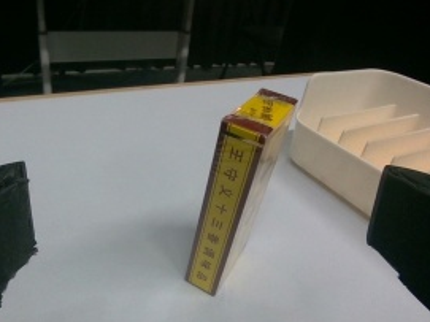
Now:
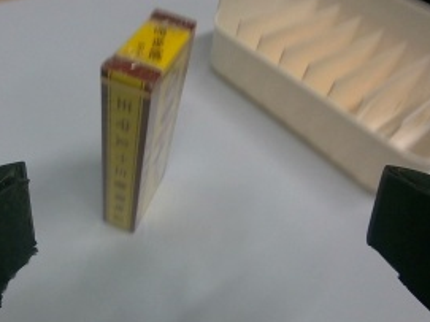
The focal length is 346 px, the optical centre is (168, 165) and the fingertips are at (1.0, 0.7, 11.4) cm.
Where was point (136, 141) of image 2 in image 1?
[240, 191]
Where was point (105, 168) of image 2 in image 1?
[201, 220]
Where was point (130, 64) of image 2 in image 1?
[247, 120]
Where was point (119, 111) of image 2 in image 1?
[230, 161]
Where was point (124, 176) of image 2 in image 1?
[219, 229]
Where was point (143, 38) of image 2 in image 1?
[254, 106]
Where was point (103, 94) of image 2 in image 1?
[218, 145]
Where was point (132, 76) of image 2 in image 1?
[248, 129]
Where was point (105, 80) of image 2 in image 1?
[223, 131]
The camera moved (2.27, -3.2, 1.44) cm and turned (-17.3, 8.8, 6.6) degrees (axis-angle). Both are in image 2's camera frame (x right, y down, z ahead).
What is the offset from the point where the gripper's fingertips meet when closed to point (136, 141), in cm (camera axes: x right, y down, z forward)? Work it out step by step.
Match in image 1: (240, 191)
Lens distortion: small
With the camera's turn undone = (240, 191) rotated by (17.3, -8.8, -6.6) degrees = (183, 80)
Disparity in y = 80 - 141 = -61 px
Pixels from centre = 80 - 165 = -85 px
Depth = (focal length * move down - pixels from centre * move ahead) / disparity = (346 * (-3.2) - (-85) * 1.44) / (-61) = (-1107.2 - (-122.4)) / (-61) = -984.8 / (-61) = 16.1 cm
Right of the camera = (x - centre x) * depth / focal length = (136 - 168) * 16.1 / 346 = -1.5 cm
Down from the camera = (y - centre y) * depth / focal length = (141 - 165) * 16.1 / 346 = -1.1 cm
From the fingertips = (right, down, depth) - fingertips = (-1.5, -1.1, 16.1) - (1.0, 0.7, 11.4) = (-2.5, -1.8, 4.7) cm
Between the fingers? no
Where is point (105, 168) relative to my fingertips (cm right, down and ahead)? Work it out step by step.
Match in image 1: (201, 220)
Lens distortion: small
With the camera's turn undone = (201, 220) rotated by (17.3, -8.8, -6.6) degrees = (147, 114)
Disparity in y = 114 - 168 = -54 px
Pixels from centre = 114 - 165 = -51 px
Depth = (focal length * move down - pixels from centre * move ahead) / disparity = (346 * (-3.2) - (-51) * 1.44) / (-54) = (-1107.2 - (-73.44)) / (-54) = -1033.76 / (-54) = 19.1 cm
Right of the camera = (x - centre x) * depth / focal length = (105 - 168) * 19.1 / 346 = -3.5 cm
Down from the camera = (y - centre y) * depth / focal length = (168 - 165) * 19.1 / 346 = 0.2 cm
From the fingertips = (right, down, depth) - fingertips = (-3.5, 0.2, 19.1) - (1.0, 0.7, 11.4) = (-4.5, -0.5, 7.7) cm
Between the fingers? no
